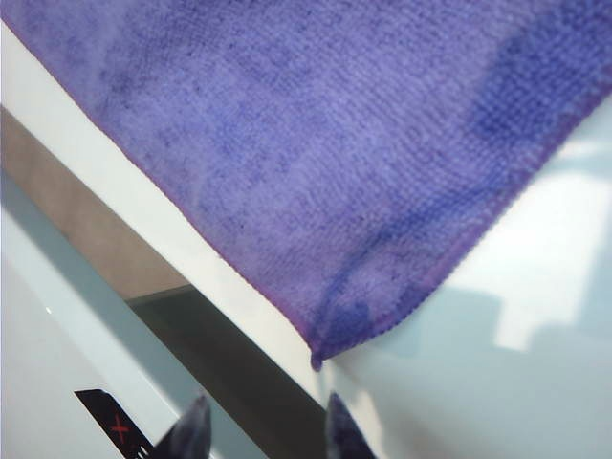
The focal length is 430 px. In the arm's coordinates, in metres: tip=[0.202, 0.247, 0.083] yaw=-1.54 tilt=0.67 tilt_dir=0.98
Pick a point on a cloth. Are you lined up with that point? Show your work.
Cloth: at (342, 143)
Going straight down, the gripper lands at: (364, 328)
Gap right in the picture ≈ -0.007 m
Gap up in the picture ≈ 0.055 m
Picture right, in the arm's axes = (cos(yaw), sin(yaw)) = (cos(-1.54), sin(-1.54)) = (0.031, -1.000)
Picture up, in the arm's axes = (-sin(yaw), cos(yaw)) = (1.000, 0.031)
Move = gap right * picture right + gap up * picture up = -0.007 * (0.031, -1.000) + 0.055 * (1.000, 0.031) = (0.055, 0.009) m
Target = tip + move = (0.202, 0.247) + (0.055, 0.009) = (0.257, 0.256) m
Length of the move = sqrt(0.055^2 + 0.009^2) = 0.056 m
Lined up (within 0.02 m)? 0.056 >= 0.02, so no
